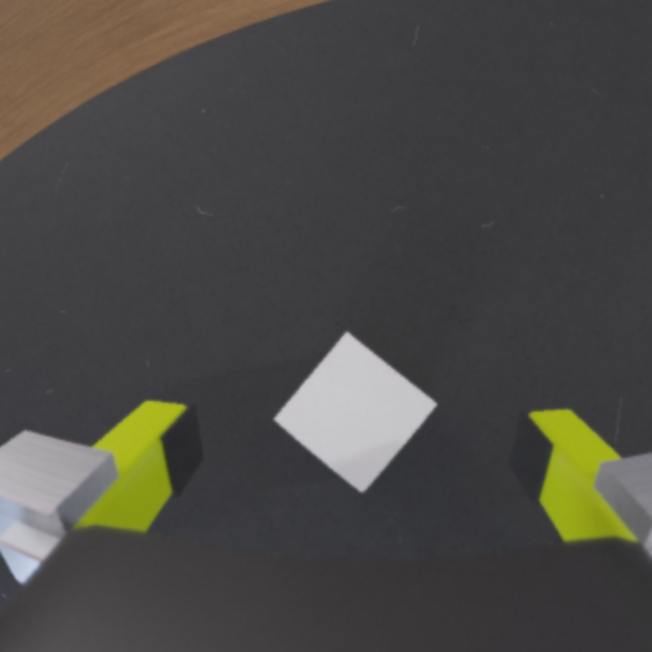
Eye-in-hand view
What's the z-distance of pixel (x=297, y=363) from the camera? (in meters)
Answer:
0.147 m
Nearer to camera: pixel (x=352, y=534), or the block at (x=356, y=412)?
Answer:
The block at (x=356, y=412)
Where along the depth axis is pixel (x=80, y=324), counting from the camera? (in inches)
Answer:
6.4 in
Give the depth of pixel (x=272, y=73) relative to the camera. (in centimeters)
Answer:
17.3 cm
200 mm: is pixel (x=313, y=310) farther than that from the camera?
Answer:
No
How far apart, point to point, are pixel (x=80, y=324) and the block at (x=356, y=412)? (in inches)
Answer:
5.3 in
